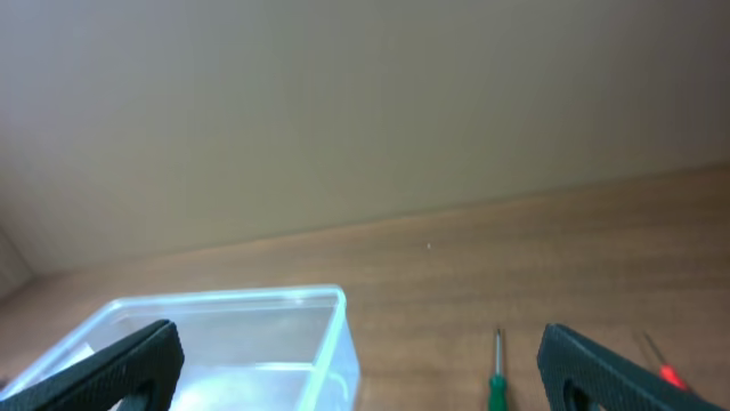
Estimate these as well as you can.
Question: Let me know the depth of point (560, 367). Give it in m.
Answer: About 0.09 meters from the camera.

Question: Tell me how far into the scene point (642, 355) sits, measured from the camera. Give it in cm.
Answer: Roughly 31 centimeters from the viewpoint.

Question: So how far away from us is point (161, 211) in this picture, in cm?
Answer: 77 centimeters, roughly.

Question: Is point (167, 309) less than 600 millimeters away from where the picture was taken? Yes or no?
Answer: yes

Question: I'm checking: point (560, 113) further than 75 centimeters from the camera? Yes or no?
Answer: no

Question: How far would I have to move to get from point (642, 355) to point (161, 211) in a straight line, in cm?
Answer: Estimated: 81 centimeters.

